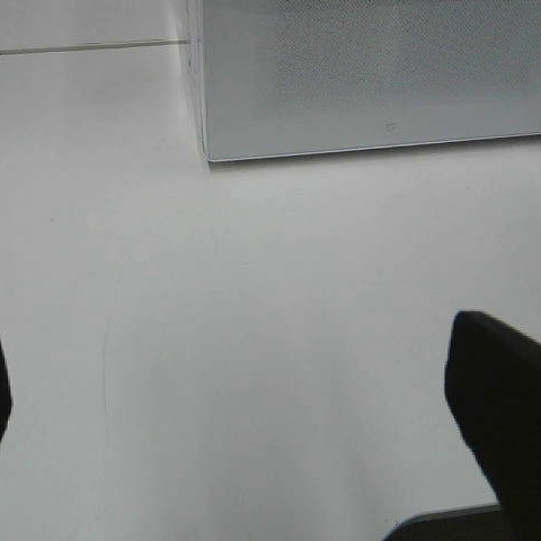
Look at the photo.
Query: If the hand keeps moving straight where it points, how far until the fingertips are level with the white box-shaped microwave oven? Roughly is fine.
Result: roughly 39cm
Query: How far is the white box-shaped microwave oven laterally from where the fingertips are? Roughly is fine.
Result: 6cm to the right
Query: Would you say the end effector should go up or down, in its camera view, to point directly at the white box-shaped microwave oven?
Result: up
